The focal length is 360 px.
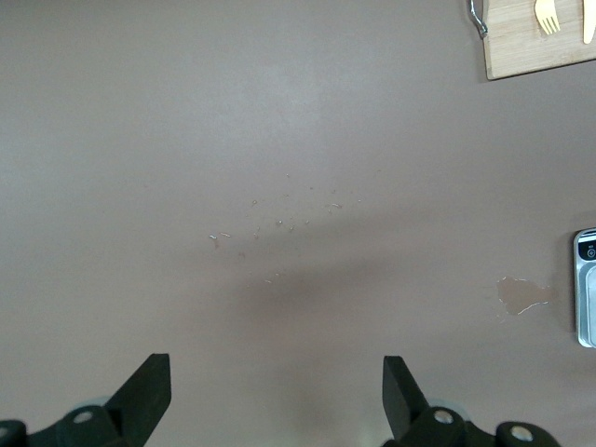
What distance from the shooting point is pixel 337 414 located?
0.64 m

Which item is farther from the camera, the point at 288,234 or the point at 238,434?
the point at 238,434

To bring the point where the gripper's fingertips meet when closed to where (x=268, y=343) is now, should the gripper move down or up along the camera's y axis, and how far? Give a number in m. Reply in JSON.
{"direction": "down", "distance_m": 0.134}

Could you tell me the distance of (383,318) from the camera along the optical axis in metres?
0.61

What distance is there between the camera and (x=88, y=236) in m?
0.58

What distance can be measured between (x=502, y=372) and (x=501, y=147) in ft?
1.27

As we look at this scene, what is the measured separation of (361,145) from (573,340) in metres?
0.50

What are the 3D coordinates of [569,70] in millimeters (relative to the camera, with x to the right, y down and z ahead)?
(398, -233, 530)

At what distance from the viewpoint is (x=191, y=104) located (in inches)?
21.20

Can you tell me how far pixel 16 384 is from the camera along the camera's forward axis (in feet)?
2.06

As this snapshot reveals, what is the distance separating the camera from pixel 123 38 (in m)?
0.52

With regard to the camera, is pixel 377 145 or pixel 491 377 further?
pixel 491 377

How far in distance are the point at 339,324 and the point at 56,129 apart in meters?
0.54

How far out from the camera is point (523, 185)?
1.850 ft

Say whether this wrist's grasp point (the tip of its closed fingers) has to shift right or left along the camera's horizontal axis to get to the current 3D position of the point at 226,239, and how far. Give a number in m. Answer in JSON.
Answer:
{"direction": "left", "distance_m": 0.108}

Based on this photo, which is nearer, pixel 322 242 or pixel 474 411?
pixel 322 242

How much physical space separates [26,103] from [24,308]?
1.090 ft

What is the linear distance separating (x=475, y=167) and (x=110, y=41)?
22.75 inches

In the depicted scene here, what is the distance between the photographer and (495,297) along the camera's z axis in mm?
599

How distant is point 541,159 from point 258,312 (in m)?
0.51

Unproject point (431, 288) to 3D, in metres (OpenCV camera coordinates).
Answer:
(0.216, 0.100, 0.596)

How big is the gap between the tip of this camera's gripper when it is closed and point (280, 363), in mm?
489

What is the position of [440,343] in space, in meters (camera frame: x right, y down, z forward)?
(0.240, 0.198, 0.614)

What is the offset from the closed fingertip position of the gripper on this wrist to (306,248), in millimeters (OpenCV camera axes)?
(20, -29, 417)

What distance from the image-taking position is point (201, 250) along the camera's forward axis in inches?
22.91
